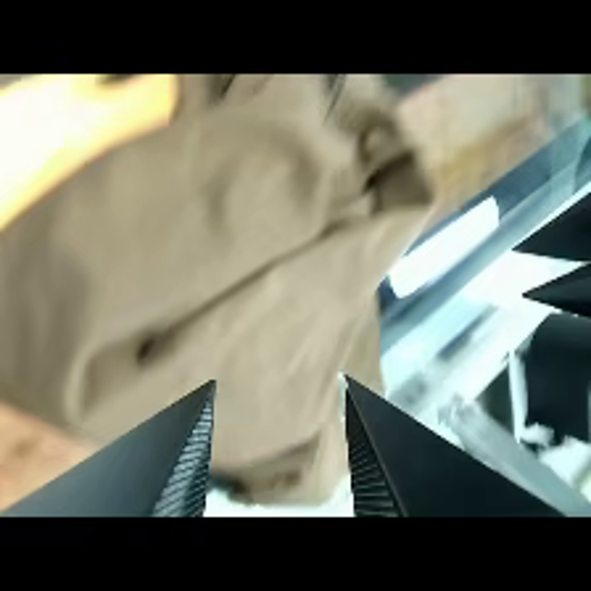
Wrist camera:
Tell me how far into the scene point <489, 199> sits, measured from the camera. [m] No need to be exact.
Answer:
The camera is 0.63 metres from point <489, 199>.
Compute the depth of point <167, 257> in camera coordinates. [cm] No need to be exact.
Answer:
It's 33 centimetres away.
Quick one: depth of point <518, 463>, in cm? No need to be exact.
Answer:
About 53 centimetres from the camera.
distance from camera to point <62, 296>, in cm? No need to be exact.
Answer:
Approximately 30 centimetres.
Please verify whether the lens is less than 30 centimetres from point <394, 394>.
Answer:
no
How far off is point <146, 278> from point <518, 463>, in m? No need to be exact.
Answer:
Just about 0.37 metres.
